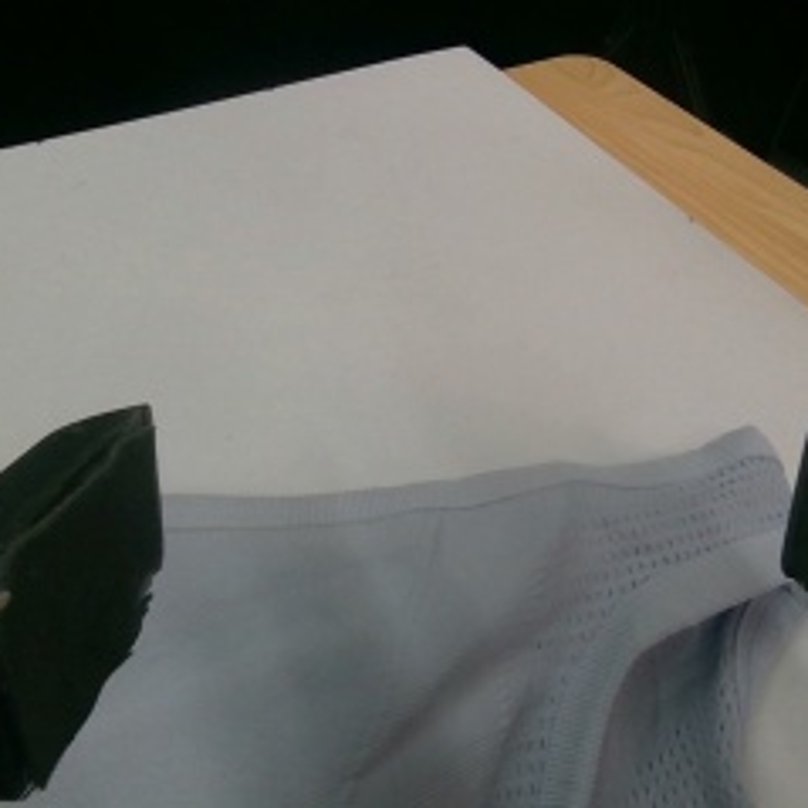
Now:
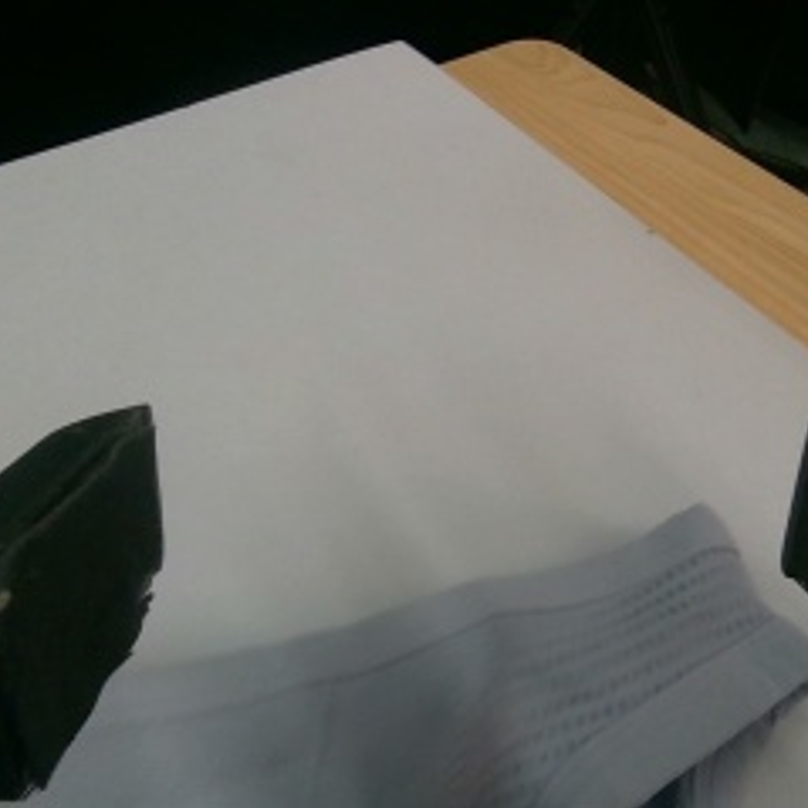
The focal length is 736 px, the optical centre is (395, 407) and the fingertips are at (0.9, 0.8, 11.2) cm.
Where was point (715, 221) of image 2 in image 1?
[746, 219]
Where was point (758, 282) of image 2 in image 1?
[785, 272]
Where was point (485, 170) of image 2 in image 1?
[544, 160]
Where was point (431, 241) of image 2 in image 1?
[496, 217]
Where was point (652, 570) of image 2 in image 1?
[705, 468]
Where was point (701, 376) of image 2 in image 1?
[737, 340]
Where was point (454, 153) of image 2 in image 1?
[516, 145]
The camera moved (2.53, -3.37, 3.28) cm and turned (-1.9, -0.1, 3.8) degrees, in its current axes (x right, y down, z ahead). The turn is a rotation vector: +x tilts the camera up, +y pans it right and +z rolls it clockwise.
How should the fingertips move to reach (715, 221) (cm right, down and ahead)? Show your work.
In image 1: (746, 219)
Lens distortion: small
Without the rotation = (746, 219) rotated by (1.9, 0.1, -3.8) degrees = (737, 169)
Shift in y = 169 - 221 = -52 px
Pixels from centre = 169 - 407 = -238 px
Depth = (focal length · move down - pixels from centre · move ahead) / shift = (736 · (-3.37) - (-238) · 3.28) / (-52) = (-2480.32 - (-780.64)) / (-52) = -1699.68 / (-52) = 32.7 cm
Right of the camera = (x - centre x) · depth / focal length = (715 - 395) · 32.7 / 736 = 14.2 cm
Down from the camera = (y - centre y) · depth / focal length = (221 - 407) · 32.7 / 736 = -8.3 cm
From the fingertips = (right, down, depth) - fingertips = (14.2, -8.3, 32.7) - (0.9, 0.8, 11.2) = (13.3, -9.1, 21.5) cm
Would closing now pinch that exact spot? no
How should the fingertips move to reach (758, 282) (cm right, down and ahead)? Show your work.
In image 1: (785, 272)
Lens distortion: small
Without the rotation = (785, 272) rotated by (1.9, 0.1, -3.8) degrees = (779, 221)
Shift in y = 221 - 282 = -61 px
Pixels from centre = 221 - 407 = -186 px
Depth = (focal length · move down - pixels from centre · move ahead) / shift = (736 · (-3.37) - (-186) · 3.28) / (-61) = (-2480.32 - (-610.08)) / (-61) = -1870.24 / (-61) = 30.7 cm
Right of the camera ≈ 15.3 cm
Down from the camera ≈ -5.3 cm
From the fingertips = (right, down, depth) - fingertips = (15.3, -5.3, 30.7) - (0.9, 0.8, 11.2) = (14.4, -6.1, 19.5) cm
Would closing now pinch that exact spot? no
